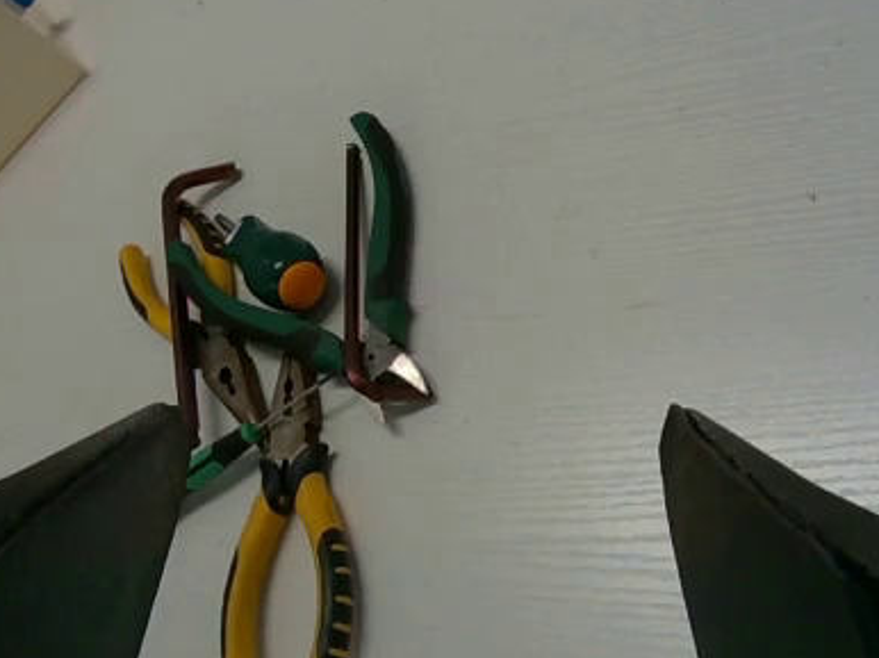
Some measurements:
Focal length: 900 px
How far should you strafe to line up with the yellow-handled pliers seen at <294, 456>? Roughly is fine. Left: 6 cm.
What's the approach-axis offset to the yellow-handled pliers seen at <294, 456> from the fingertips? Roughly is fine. 11 cm.
